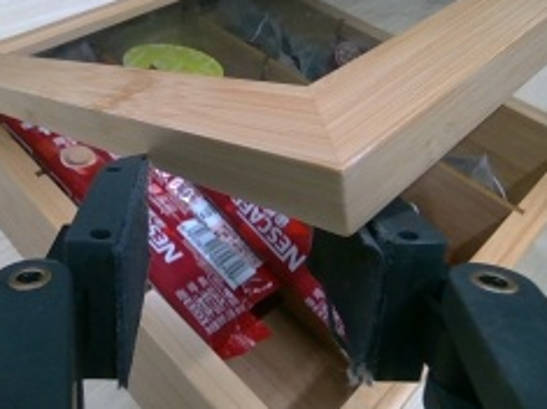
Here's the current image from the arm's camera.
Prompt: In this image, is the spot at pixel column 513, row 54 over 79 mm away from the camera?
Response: Yes.

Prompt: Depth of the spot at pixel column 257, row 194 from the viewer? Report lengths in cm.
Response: About 9.1 cm.

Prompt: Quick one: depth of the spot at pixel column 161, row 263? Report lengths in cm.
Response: About 17.8 cm.

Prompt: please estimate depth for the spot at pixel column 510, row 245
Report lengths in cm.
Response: About 21.1 cm.

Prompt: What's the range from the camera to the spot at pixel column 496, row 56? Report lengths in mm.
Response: About 102 mm.

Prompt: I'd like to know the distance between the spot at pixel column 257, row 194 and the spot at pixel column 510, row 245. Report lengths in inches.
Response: About 6.0 in.

